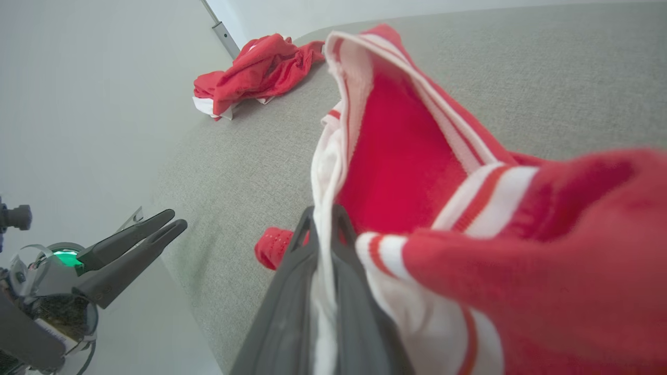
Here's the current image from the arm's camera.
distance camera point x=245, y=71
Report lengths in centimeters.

32.5 cm.

